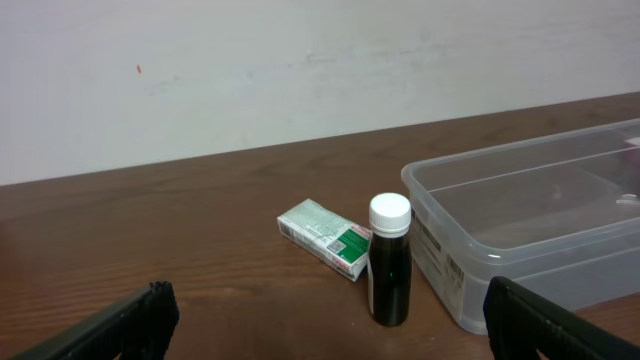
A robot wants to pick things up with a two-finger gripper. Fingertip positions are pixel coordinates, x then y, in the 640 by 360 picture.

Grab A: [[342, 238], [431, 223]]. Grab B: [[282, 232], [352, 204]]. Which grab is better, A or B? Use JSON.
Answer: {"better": "A", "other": "misses"}

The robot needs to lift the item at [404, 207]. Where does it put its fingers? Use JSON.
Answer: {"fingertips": [[356, 238], [425, 240]]}

